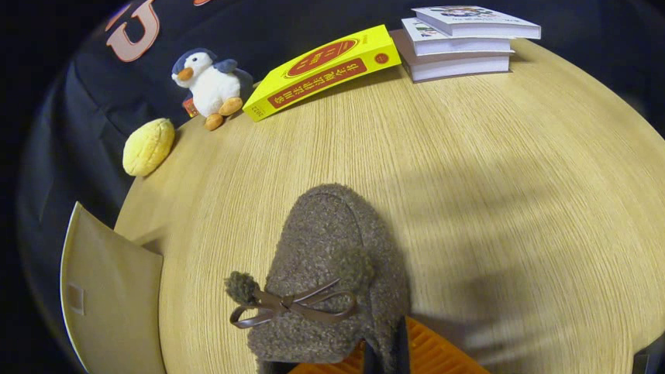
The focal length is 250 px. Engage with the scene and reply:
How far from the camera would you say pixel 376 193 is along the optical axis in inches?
8.76

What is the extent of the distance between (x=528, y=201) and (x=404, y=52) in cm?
30.5

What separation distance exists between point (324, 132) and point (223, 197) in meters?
0.16

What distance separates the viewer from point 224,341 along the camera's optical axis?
7.38 inches

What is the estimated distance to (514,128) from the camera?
0.687 ft

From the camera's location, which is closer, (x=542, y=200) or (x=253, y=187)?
(x=542, y=200)

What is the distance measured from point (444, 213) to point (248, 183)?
0.783 feet

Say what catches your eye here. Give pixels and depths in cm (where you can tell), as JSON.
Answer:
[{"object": "desk", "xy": [502, 162], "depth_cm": 19.0}, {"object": "shoe", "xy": [331, 278]}, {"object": "toy penguin", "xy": [211, 84], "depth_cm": 45.9}, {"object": "yellow plush", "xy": [149, 148]}, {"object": "yellow book", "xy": [324, 73], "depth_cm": 34.5}]

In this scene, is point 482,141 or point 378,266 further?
point 482,141

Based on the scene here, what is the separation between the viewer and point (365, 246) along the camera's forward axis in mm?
147

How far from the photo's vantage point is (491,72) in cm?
28.8

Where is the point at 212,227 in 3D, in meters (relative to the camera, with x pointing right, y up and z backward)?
(-0.154, -0.052, -0.295)

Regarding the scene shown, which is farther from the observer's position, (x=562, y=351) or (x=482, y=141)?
(x=482, y=141)

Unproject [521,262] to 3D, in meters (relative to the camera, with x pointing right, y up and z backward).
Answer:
(0.128, -0.057, -0.131)

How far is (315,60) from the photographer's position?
0.39m

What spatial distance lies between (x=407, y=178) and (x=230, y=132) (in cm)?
37.2

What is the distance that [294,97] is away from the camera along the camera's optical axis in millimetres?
385

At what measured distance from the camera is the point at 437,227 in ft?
0.58
